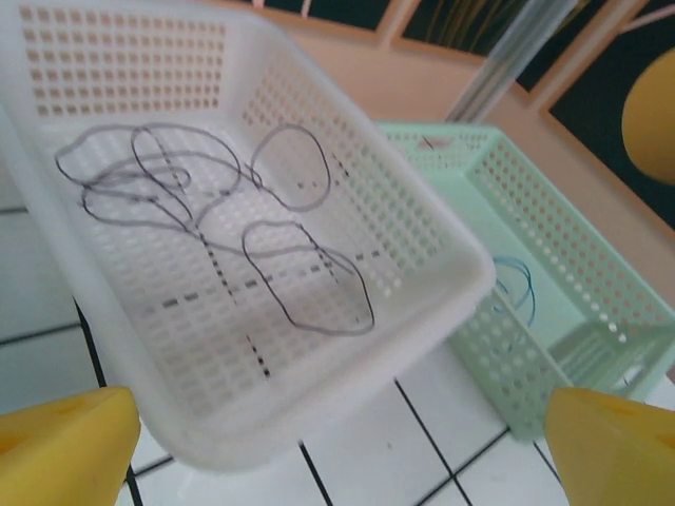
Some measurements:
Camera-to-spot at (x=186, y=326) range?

The spot at (x=186, y=326) is at a depth of 28.9 cm.

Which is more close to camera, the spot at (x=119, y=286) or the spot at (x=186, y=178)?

Between the spot at (x=119, y=286) and the spot at (x=186, y=178), the one closer to the camera is the spot at (x=119, y=286).

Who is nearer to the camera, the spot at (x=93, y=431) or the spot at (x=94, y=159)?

Looking at the spot at (x=93, y=431) and the spot at (x=94, y=159), the camera sits closer to the spot at (x=93, y=431).

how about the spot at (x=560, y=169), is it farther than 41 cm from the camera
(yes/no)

Yes.

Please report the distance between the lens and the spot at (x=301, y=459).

The range from the camera to the spot at (x=301, y=459) is 27.2 cm.

